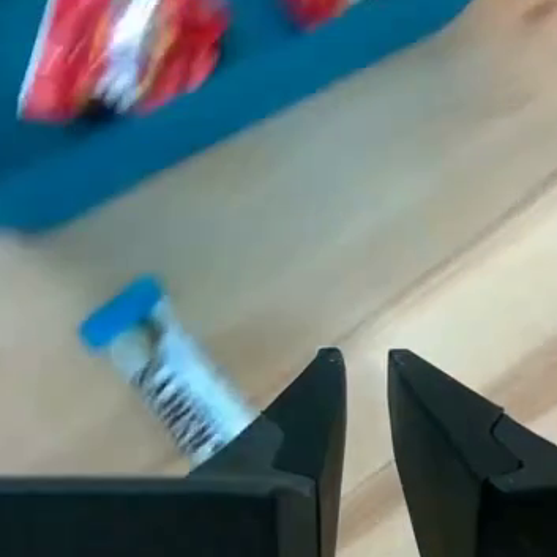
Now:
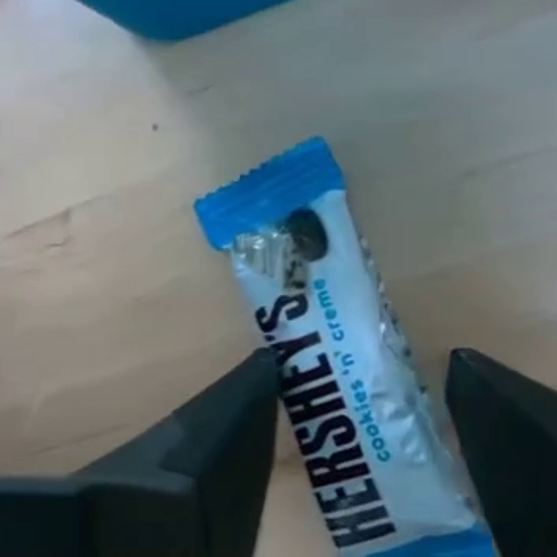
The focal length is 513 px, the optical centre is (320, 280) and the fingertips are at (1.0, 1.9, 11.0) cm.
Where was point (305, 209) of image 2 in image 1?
[145, 316]
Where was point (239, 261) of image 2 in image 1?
[116, 351]
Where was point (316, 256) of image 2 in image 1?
[158, 336]
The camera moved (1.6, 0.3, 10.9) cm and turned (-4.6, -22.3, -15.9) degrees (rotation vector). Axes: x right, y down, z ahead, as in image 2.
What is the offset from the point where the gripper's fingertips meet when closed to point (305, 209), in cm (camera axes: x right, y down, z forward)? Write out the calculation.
Match in image 1: (145, 316)
Lens distortion: small
With the camera's turn undone = (145, 316) rotated by (4.6, 22.3, 15.9) degrees = (351, 254)
Shift in x = 351 - 305 = 46 px
Pixels from centre = 351 - 320 = 31 px
Depth = (focal length * move right - pixels from centre * move ahead) / shift = (513 * 1.6 - 31 * 10.9) / 46 = (820.8 - 337.9) / 46 = 482.9 / 46 = 10.5 cm
Right of the camera = (x - centre x) * depth / focal length = (305 - 320) * 10.5 / 513 = -0.3 cm
Down from the camera = (y - centre y) * depth / focal length = (209 - 280) * 10.5 / 513 = -1.5 cm
From the fingertips = (right, down, depth) - fingertips = (-0.3, -1.5, 10.5) - (1.0, 1.9, 11.0) = (-1.3, -3.4, -0.5) cm
Between the fingers? no
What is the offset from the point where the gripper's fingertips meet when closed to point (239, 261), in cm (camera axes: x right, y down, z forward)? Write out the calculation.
Match in image 1: (116, 351)
Lens distortion: small
With the camera's turn undone = (116, 351) rotated by (4.6, 22.3, 15.9) degrees = (319, 278)
Shift in x = 319 - 239 = 80 px
Pixels from centre = 319 - 320 = -1 px
Depth = (focal length * move right - pixels from centre * move ahead) / shift = (513 * 1.6 - (-1) * 10.9) / 80 = (820.8 - (-10.9)) / 80 = 831.7 / 80 = 10.4 cm
Right of the camera = (x - centre x) * depth / focal length = (239 - 320) * 10.4 / 513 = -1.6 cm
Down from the camera = (y - centre y) * depth / focal length = (261 - 280) * 10.4 / 513 = -0.4 cm
From the fingertips = (right, down, depth) - fingertips = (-1.6, -0.4, 10.4) - (1.0, 1.9, 11.0) = (-2.6, -2.3, -0.6) cm
Between the fingers? no
